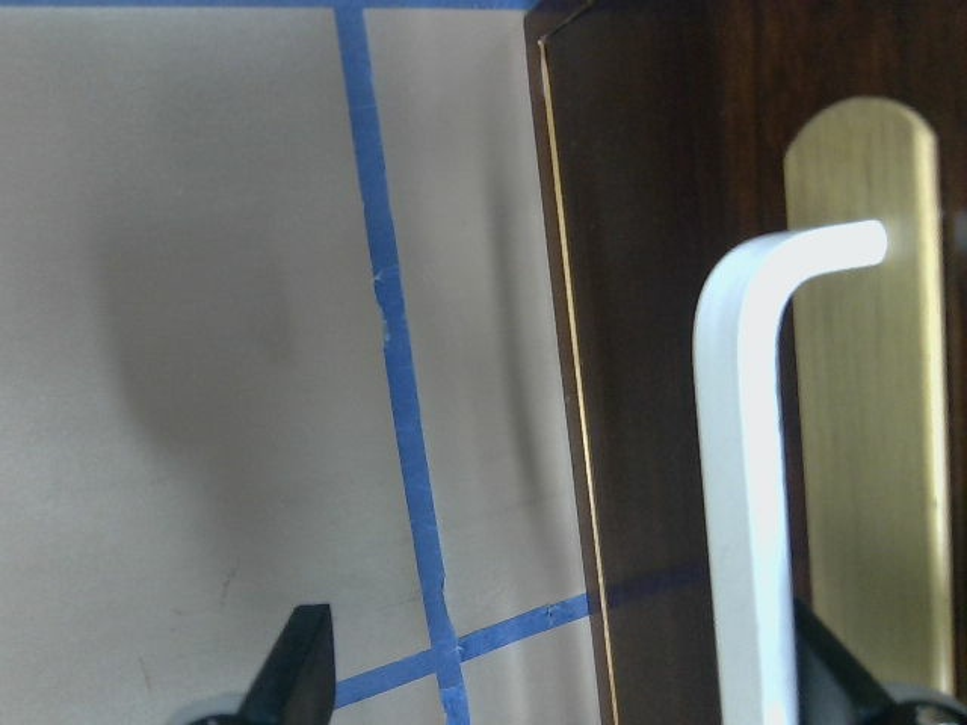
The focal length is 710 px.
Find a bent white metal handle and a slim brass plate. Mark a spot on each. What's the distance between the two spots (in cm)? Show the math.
Bent white metal handle: pixel (747, 293), depth ~ 12.5 cm
Slim brass plate: pixel (861, 162), depth ~ 13.8 cm
Difference in the image plane ~ 3.8 cm
Depth difference = 13.8 - 12.5 = 1.3 cm
Straight-line distance = sqrt(difference in the image plane**2 + depth difference**2) = sqrt(3.8**2 + 1.3**2) = 4.0 cm
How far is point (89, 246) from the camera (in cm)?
22.2
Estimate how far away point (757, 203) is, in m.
0.172
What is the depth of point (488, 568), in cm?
29.1
